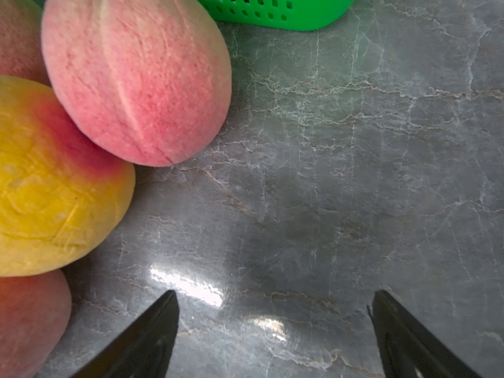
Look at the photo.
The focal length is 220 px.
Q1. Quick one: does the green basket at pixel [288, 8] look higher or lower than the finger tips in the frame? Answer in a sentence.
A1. The green basket at pixel [288, 8] is higher in the frame.

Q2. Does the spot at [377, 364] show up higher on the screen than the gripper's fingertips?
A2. No.

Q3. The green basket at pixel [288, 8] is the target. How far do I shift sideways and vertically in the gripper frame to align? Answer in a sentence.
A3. To line the gripper up with the green basket at pixel [288, 8] in its own frame, it should move 8 millimeters to the right and 111 millimeters up.

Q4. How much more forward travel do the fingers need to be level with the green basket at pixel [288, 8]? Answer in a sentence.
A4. For the fingertips to be even with the green basket at pixel [288, 8], the arm must advance 78 millimeters.

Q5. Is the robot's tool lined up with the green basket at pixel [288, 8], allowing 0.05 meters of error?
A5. no

